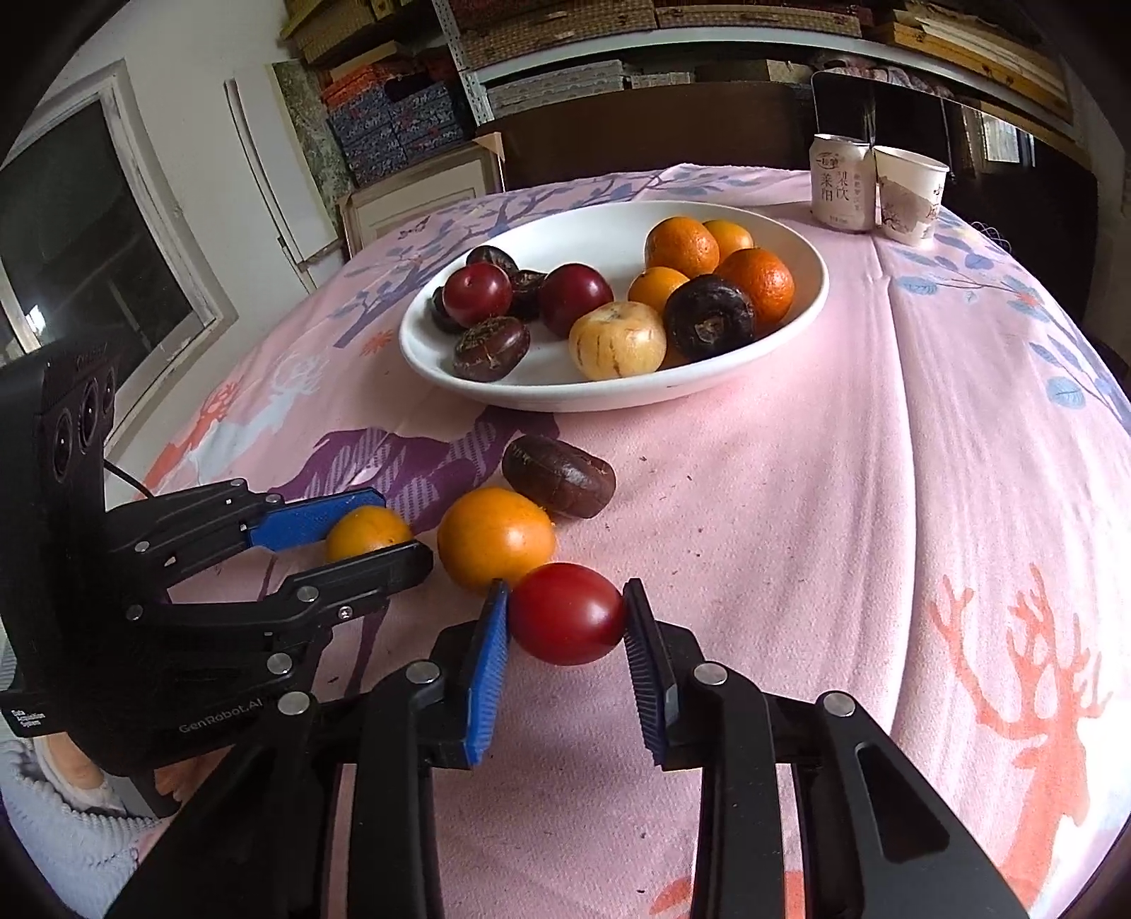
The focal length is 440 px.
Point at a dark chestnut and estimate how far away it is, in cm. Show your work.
Position in the image: (493, 346)
Endpoints: (454, 349), (528, 349)
Span in the image = 528 − 454 = 74 px
Physical span ≈ 3.7 cm
Distance = focal length × physical span / span in the image = 440 × 3.7 / 74 = 22.0 cm
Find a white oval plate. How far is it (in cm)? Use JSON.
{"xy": [606, 237], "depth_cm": 31.0}
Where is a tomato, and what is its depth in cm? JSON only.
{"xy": [567, 613], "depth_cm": 10.5}
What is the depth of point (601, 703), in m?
0.117
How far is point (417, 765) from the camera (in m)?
0.052
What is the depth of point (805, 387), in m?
0.179
